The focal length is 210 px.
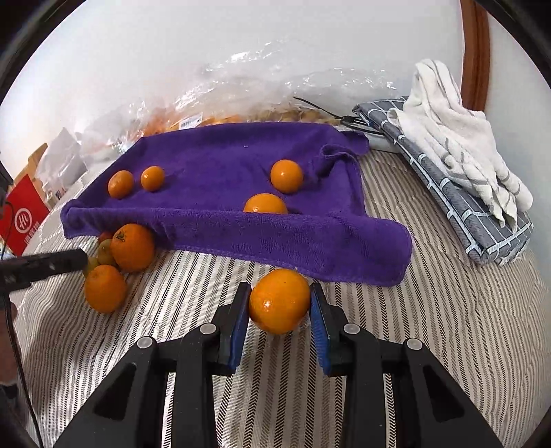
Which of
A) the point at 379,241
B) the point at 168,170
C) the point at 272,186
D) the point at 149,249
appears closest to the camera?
the point at 379,241

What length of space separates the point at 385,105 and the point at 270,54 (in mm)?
222

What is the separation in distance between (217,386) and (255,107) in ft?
1.282

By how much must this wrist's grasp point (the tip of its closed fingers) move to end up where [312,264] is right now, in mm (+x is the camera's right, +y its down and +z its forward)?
(21, -15, 16)

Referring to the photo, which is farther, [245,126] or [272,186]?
[245,126]

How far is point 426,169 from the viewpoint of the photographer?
18.8 cm

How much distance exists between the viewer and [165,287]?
14.5 cm

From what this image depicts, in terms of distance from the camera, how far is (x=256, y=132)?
0.936 feet

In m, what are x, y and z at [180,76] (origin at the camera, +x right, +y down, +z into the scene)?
(-0.228, -0.363, 0.347)

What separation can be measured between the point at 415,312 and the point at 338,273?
6.6 cm

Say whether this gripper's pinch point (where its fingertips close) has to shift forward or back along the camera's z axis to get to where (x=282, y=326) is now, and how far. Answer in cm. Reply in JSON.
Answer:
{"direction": "back", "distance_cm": 3.1}

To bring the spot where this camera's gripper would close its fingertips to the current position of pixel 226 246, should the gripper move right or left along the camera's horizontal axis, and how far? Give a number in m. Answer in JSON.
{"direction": "left", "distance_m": 0.042}

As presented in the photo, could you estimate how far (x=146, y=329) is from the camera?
0.119 meters

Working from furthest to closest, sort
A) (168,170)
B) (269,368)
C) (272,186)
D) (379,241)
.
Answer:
1. (168,170)
2. (272,186)
3. (379,241)
4. (269,368)

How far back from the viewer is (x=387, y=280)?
0.136 metres

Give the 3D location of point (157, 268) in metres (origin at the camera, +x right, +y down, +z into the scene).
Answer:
(-0.103, 0.029, 0.157)

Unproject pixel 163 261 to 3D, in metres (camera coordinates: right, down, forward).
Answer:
(-0.100, 0.024, 0.162)

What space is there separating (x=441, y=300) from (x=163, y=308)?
210 mm

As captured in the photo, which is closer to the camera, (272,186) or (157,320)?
(157,320)

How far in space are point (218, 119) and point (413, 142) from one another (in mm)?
320

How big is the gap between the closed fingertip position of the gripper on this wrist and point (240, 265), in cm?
4.4

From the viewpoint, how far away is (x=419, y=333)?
109 millimetres

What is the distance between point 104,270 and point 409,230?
0.268 m

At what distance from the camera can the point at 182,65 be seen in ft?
1.077

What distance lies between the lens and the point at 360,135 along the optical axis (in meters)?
0.261

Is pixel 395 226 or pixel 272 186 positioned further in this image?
pixel 272 186

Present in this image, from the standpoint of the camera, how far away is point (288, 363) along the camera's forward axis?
0.107 meters
